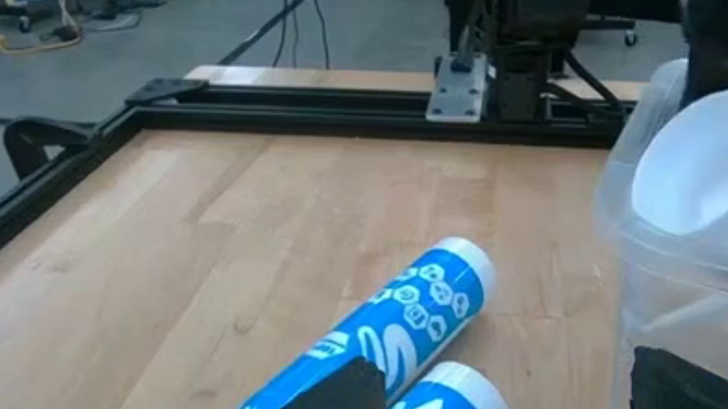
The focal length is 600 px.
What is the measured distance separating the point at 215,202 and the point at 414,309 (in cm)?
24.5

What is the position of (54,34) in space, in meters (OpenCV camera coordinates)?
(-1.802, -0.992, 3.922)

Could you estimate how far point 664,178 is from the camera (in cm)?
17.4

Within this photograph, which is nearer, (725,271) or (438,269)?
(725,271)

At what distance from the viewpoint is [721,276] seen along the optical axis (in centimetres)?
15.2

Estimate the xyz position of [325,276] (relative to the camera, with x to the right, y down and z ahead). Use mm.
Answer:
(-25, 48, 403)

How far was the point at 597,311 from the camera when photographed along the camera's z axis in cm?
34.9

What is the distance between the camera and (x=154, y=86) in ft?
2.171

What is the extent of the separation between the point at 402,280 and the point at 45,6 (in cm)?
431.1

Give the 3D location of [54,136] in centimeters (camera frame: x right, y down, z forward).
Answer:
(-25.9, -5.6, 55.4)

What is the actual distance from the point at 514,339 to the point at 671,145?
188 millimetres

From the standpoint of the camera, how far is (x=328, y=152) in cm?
55.7

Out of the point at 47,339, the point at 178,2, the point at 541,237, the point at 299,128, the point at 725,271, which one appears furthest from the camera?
the point at 178,2

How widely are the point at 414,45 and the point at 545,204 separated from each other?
117.78 inches

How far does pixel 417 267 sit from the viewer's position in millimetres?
326

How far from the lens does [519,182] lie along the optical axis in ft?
1.618

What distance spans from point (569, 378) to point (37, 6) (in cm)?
437.2

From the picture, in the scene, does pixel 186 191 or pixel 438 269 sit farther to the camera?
pixel 186 191

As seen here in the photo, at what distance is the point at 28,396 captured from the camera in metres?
0.332

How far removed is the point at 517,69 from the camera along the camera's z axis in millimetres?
532

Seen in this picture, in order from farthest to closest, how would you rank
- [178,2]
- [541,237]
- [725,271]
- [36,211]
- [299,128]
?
1. [178,2]
2. [299,128]
3. [36,211]
4. [541,237]
5. [725,271]

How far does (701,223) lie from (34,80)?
3.631 metres

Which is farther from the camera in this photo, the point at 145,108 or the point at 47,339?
the point at 145,108
